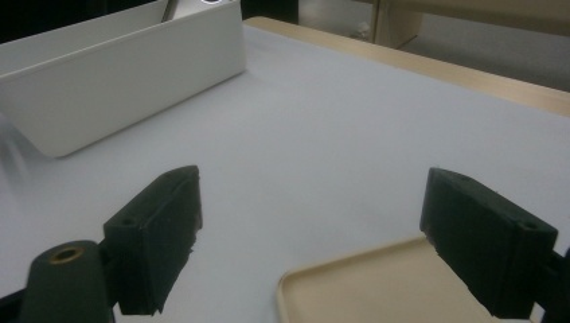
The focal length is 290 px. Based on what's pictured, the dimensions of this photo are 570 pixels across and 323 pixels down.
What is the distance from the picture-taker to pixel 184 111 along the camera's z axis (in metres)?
0.352

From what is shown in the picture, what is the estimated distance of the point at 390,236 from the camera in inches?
8.29

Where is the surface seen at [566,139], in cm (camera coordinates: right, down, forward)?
(25.8, -2.0, 26.6)

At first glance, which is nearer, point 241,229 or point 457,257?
point 457,257

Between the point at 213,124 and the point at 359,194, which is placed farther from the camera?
the point at 213,124

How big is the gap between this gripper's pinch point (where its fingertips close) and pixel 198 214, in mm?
43

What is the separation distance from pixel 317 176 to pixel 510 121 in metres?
0.206

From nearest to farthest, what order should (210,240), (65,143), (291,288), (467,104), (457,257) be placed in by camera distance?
(457,257)
(291,288)
(210,240)
(65,143)
(467,104)

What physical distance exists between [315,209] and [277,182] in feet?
0.143

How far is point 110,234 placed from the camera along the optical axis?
0.062m

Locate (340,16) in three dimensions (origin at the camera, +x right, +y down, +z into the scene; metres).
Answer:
(0.436, -1.119, 2.256)

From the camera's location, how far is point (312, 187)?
25.0 centimetres

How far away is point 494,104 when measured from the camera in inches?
12.38

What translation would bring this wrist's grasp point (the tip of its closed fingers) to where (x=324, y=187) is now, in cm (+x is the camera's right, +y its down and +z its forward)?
(2.5, 1.6, 13.7)

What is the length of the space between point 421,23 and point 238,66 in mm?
2163

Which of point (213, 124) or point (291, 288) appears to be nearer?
point (291, 288)

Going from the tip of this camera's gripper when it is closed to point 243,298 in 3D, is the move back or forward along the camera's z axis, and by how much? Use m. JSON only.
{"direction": "forward", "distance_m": 0.075}

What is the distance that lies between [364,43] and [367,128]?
0.271 meters

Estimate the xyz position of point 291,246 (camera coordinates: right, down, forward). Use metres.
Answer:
(0.005, 0.062, 0.211)

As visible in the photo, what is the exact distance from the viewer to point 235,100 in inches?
14.20

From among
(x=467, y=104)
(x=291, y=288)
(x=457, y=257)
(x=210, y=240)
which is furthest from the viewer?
(x=467, y=104)

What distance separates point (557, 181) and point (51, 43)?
52.4cm

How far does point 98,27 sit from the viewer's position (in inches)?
14.37

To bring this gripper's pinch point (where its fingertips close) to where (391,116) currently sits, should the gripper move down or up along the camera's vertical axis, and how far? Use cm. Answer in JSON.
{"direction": "up", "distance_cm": 5.5}

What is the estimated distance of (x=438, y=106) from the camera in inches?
12.55

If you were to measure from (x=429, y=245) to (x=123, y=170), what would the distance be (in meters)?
0.276

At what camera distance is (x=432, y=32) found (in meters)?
2.099
